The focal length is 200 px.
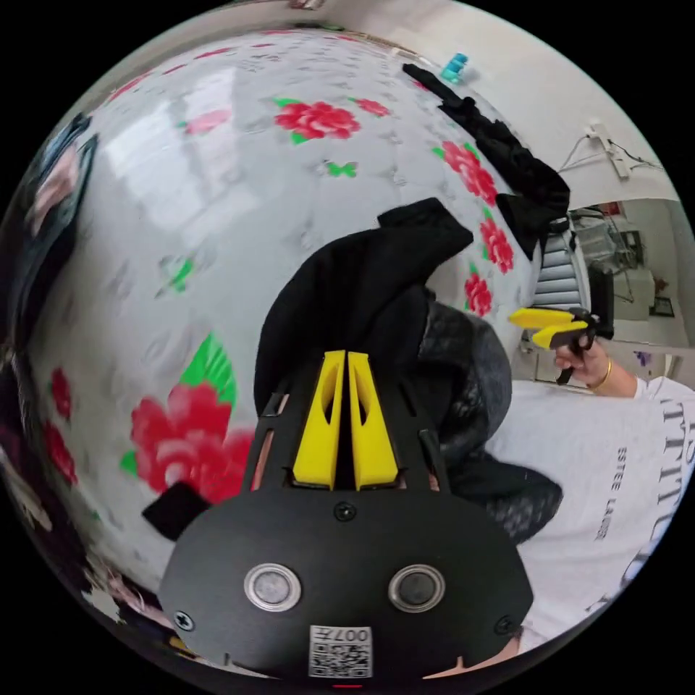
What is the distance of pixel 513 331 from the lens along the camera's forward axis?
38.1cm

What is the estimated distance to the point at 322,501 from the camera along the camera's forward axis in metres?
0.048
